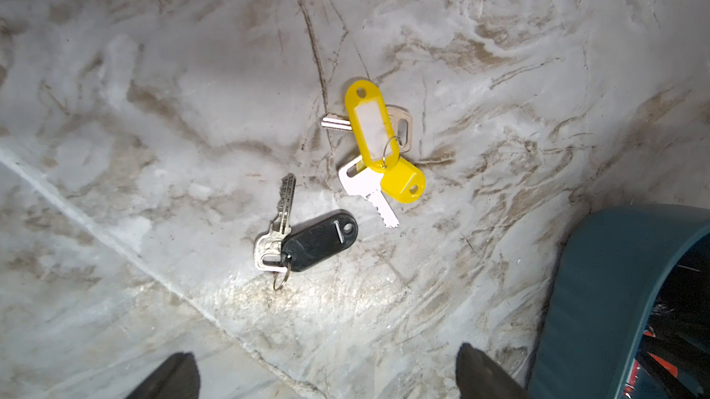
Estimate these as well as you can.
The way the silver key at x=362, y=185 must go, vertically in the frame, to land at the yellow-tagged key at x=369, y=116 is up.
Along the image's vertical axis, the yellow-tagged key at x=369, y=116 is displaced from the black-tagged key at x=325, y=238 in this direction: up.
